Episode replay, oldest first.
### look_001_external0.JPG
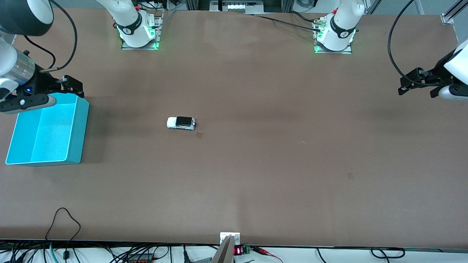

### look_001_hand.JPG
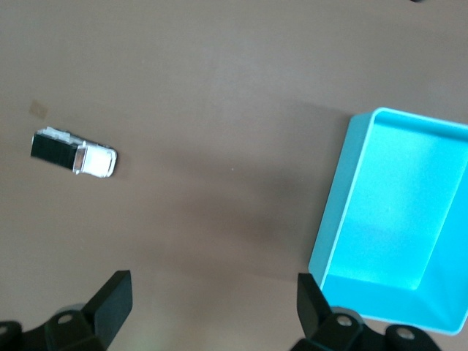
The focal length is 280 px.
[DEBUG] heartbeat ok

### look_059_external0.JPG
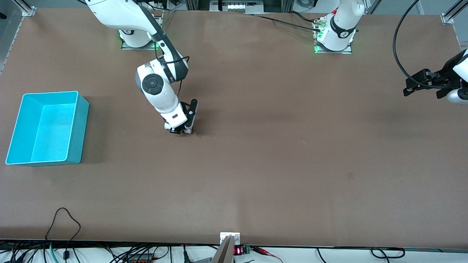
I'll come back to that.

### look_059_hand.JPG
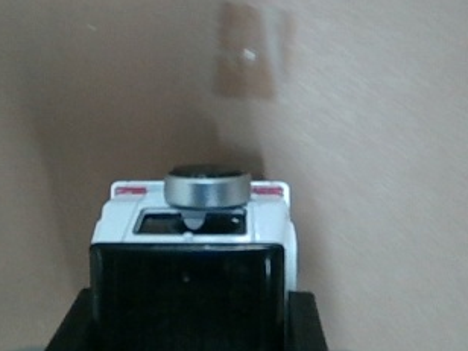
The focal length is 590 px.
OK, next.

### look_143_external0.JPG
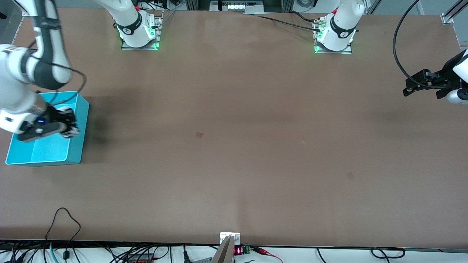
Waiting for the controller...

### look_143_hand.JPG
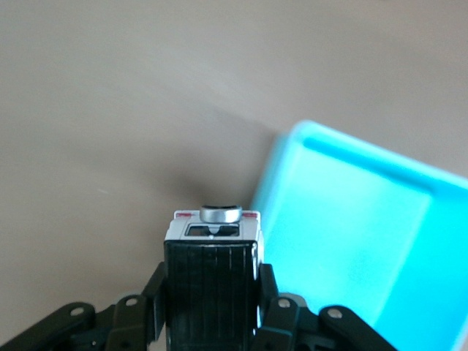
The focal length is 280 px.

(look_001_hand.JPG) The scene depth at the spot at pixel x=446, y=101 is 18.4 inches.
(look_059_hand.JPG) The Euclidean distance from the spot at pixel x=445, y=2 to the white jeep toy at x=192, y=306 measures 4.7 inches.
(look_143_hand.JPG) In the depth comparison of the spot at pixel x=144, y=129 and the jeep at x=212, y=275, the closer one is the jeep at x=212, y=275.
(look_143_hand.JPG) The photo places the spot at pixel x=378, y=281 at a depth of 15.0 inches.
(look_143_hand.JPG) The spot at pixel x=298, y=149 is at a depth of 13.5 inches.
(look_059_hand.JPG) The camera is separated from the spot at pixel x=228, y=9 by 6.9 inches.
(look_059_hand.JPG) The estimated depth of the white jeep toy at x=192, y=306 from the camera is 5.5 inches.
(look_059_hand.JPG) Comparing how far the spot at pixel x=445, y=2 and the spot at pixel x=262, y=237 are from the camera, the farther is the spot at pixel x=445, y=2.
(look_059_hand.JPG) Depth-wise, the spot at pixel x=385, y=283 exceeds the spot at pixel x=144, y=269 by 2.2 inches.
